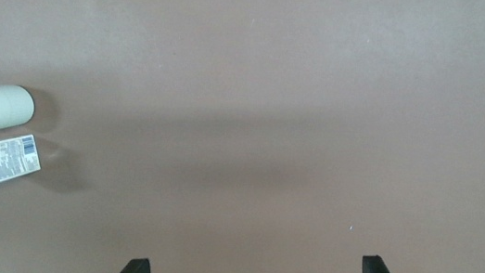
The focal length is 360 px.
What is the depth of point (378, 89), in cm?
59.2
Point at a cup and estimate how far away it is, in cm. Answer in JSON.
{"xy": [8, 106], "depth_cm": 62.8}
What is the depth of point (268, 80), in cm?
61.6
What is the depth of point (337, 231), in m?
0.647
